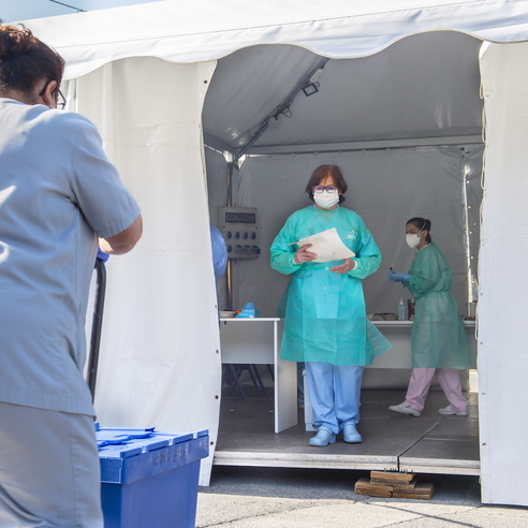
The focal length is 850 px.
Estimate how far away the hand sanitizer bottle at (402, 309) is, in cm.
782.8
